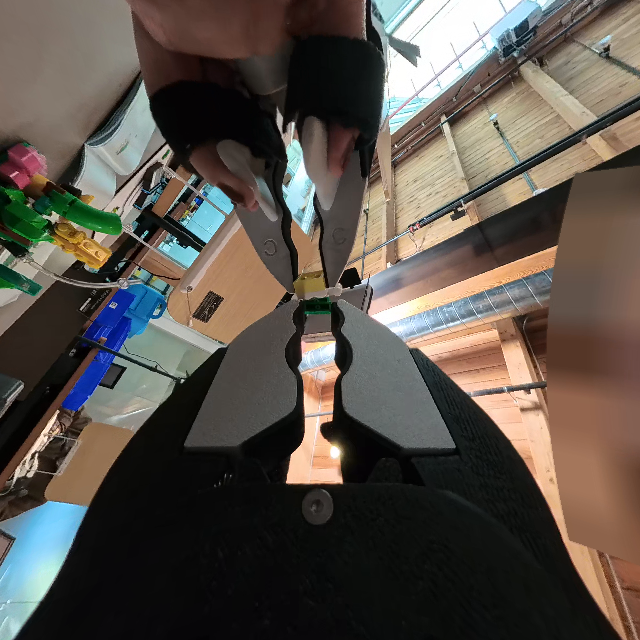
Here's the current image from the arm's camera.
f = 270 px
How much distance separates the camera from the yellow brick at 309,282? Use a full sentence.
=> The distance from the camera to the yellow brick at 309,282 is 0.14 m.
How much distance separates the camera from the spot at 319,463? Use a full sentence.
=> The distance from the camera to the spot at 319,463 is 3.26 m.
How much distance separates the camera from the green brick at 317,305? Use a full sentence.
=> The distance from the camera to the green brick at 317,305 is 0.14 m.
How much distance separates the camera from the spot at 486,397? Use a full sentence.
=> The distance from the camera to the spot at 486,397 is 2.39 m.
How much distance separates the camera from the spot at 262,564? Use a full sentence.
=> The distance from the camera to the spot at 262,564 is 0.04 m.
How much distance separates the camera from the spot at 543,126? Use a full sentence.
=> The distance from the camera to the spot at 543,126 is 3.57 m.
